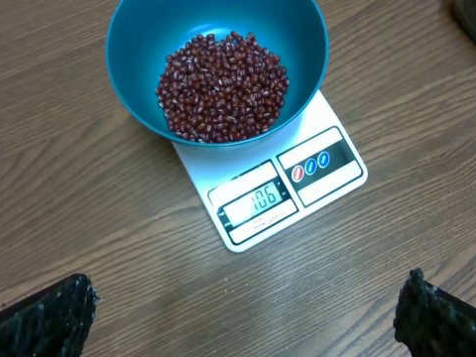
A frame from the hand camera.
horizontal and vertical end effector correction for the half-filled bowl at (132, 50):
9.8 cm to the left and 5.2 cm up.
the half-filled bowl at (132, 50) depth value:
26.5 cm.
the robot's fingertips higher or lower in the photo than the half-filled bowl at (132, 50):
Lower.
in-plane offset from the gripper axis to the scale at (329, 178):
7.4 cm to the right and 6.2 cm down.
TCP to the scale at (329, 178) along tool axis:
20.4 cm.
